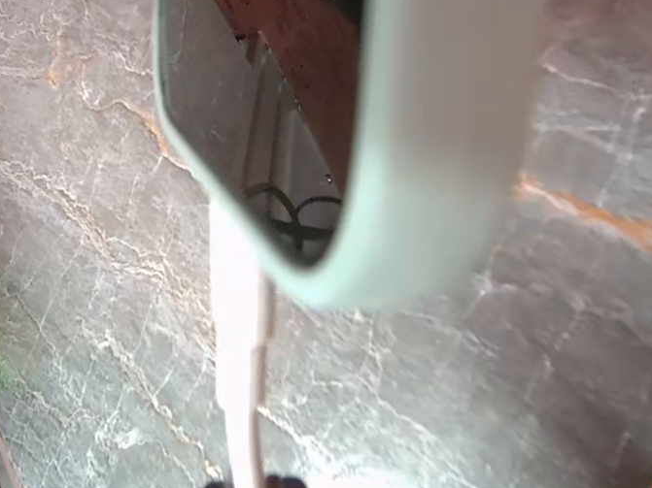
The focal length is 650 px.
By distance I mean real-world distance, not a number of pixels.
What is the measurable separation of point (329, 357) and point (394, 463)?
0.030m

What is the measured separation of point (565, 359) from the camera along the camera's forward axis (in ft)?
0.533

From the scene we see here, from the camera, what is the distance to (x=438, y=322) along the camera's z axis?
0.177m

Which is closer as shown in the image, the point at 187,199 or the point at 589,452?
the point at 589,452

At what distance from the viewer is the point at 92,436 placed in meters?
0.222

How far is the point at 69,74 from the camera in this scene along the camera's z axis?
0.268 metres

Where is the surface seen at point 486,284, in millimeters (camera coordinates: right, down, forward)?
(39, 8, 173)

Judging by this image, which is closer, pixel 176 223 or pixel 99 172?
pixel 176 223

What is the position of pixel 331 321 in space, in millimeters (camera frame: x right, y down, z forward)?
(0, 19, 190)

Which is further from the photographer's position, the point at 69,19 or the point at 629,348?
the point at 69,19

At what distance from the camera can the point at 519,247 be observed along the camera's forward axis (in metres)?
0.171

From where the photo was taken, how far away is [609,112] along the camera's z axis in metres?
0.166

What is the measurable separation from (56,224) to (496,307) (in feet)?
0.560

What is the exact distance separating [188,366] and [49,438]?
0.064 metres

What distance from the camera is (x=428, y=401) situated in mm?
175

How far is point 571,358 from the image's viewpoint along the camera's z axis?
0.531 ft

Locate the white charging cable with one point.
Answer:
(241, 382)

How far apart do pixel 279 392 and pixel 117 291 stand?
75mm
